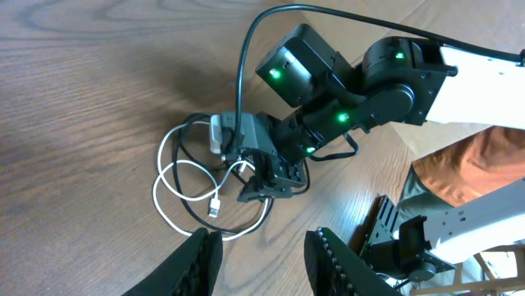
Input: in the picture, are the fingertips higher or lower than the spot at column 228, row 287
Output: Higher.
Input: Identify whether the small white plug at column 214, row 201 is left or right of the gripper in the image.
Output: Left.
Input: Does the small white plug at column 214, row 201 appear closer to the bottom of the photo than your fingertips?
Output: No.
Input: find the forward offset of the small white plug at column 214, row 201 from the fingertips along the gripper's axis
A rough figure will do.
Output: Approximately 10 inches.
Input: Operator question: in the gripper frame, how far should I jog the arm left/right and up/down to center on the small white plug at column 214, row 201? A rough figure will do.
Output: Left: 3 inches; down: 7 inches.
